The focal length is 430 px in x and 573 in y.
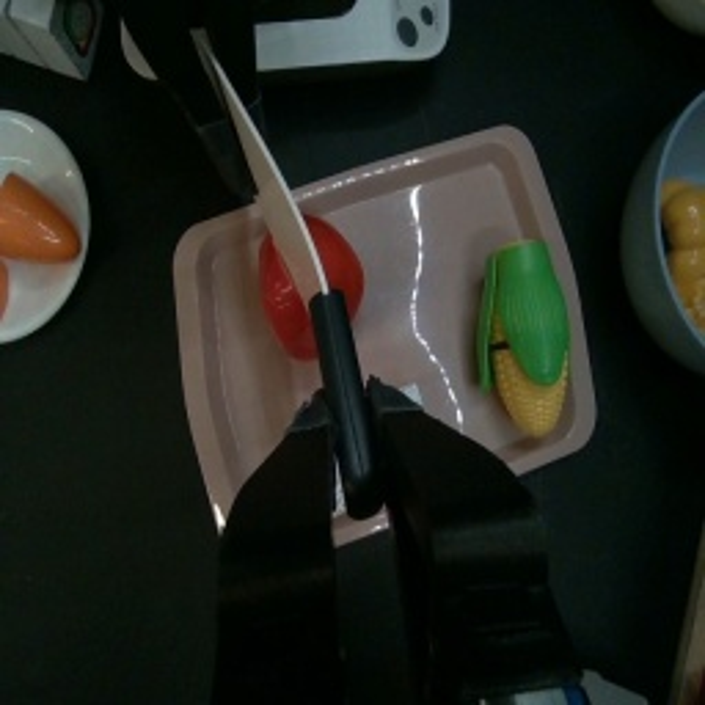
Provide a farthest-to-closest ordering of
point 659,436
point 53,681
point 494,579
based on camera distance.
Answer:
point 659,436 → point 53,681 → point 494,579

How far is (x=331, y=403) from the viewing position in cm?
11.8

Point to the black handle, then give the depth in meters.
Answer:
[331, 359], 0.121 meters

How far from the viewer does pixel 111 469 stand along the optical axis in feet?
0.738

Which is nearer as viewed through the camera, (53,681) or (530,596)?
(530,596)

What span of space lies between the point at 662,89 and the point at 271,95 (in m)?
0.252

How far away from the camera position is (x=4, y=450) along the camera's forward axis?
0.727ft

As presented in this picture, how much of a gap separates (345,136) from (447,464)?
0.663 feet

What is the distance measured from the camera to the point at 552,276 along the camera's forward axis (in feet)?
0.704

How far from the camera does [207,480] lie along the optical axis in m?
0.223

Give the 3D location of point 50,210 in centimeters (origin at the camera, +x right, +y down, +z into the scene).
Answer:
(-15.4, -5.3, 21.7)

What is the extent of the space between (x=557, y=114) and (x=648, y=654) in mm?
241

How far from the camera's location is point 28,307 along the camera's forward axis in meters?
0.225

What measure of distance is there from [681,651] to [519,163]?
22.1 centimetres

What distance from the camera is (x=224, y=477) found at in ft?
0.733

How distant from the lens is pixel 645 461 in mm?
247

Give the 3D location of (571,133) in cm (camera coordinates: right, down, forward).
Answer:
(13.6, -10.2, 27.0)

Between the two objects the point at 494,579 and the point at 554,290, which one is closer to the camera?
the point at 494,579
